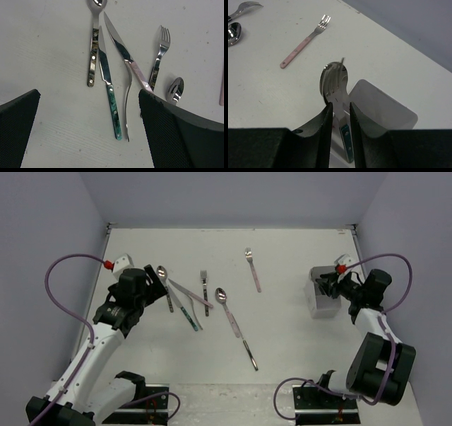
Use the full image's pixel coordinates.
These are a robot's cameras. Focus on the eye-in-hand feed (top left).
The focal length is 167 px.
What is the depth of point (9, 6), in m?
0.296
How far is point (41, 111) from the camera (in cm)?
30.3
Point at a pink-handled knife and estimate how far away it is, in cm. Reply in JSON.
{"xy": [127, 55], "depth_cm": 35.1}
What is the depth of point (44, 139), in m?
0.302
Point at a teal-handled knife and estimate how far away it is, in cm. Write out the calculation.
Location: (107, 85)
Endpoints: (98, 36), (119, 139)
Size in the image = √((119 − 98)² + (139 − 36)²) = 105 px
Actual size ≈ 21.3 cm
Depth = focal length × actual size ÷ size in the image = 167 × 21.3 ÷ 105 = 33.9 cm
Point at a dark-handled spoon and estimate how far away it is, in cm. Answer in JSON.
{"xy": [94, 38], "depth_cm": 32.7}
